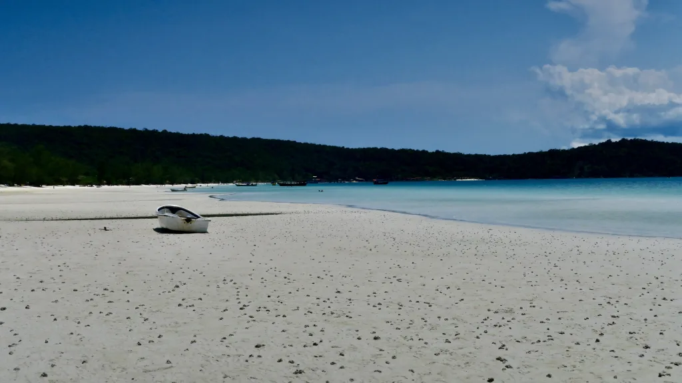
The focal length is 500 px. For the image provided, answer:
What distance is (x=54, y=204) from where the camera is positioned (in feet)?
150

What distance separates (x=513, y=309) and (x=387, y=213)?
26.9 metres

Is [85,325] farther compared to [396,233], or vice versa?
[396,233]

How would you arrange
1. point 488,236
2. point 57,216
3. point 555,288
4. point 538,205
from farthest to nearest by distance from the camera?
point 538,205 > point 57,216 > point 488,236 > point 555,288

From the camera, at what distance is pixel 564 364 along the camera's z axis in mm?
6438

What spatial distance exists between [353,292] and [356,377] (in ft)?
14.4

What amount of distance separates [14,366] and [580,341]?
24.9 feet

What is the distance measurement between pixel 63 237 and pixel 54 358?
14554mm

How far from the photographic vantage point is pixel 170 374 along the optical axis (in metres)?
6.15

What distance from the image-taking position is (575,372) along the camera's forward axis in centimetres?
618

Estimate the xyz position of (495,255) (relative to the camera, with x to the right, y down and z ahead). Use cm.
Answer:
(478, 196, 1548)

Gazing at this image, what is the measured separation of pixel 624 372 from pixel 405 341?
2777 millimetres

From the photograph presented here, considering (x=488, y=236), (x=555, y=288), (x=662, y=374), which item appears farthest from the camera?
(x=488, y=236)

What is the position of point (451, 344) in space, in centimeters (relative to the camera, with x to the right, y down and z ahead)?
(158, 218, 714)

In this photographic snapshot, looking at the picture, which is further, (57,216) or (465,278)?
(57,216)

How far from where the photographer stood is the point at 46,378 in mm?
5977

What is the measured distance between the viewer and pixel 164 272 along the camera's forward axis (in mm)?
12477

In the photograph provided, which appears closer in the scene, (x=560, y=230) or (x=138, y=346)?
(x=138, y=346)

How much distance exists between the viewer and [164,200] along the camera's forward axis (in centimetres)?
5791

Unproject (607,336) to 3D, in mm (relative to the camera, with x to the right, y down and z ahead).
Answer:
(3953, 2152, 7457)

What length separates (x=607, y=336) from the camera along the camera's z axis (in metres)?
7.43

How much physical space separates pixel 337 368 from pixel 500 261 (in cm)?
913

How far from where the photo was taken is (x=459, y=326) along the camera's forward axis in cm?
799
